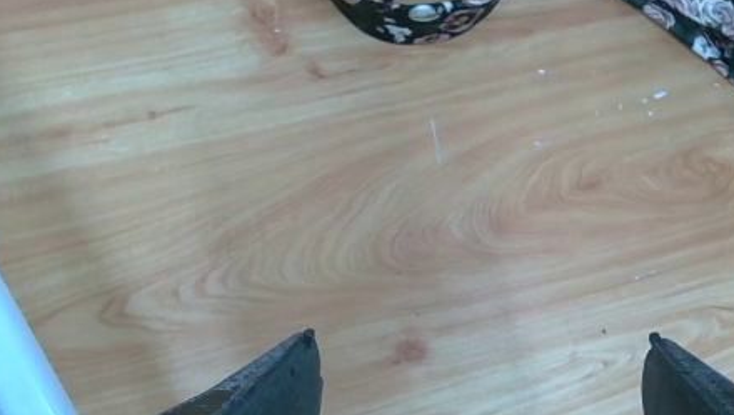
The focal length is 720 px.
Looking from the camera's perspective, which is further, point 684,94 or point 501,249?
point 684,94

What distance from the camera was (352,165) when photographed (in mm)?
353

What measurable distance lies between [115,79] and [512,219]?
194 millimetres

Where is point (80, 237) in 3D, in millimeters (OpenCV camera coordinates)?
(-120, 14, 332)

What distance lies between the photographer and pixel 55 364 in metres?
0.320

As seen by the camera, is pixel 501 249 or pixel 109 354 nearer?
pixel 109 354

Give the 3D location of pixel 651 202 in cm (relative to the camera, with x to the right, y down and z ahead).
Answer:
(15.3, -0.3, 36.9)

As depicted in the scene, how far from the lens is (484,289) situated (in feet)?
1.144

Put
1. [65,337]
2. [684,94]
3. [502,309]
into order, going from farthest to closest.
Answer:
[684,94], [502,309], [65,337]

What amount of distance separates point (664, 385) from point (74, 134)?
11.44 inches

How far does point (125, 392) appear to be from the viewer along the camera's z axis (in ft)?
1.051

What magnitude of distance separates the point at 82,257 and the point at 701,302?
0.989 feet

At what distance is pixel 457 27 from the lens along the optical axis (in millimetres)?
363

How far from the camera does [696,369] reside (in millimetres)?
111

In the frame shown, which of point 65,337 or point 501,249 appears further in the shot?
point 501,249

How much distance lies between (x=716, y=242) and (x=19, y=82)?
0.347m

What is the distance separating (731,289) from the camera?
0.365 metres

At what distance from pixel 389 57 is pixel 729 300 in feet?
0.729

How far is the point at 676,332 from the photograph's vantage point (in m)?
0.356

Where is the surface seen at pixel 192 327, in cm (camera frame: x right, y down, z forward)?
(-7.5, 5.3, 32.9)

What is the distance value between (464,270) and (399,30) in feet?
0.396

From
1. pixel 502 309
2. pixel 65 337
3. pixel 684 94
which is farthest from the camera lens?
pixel 684 94

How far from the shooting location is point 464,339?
13.47 inches
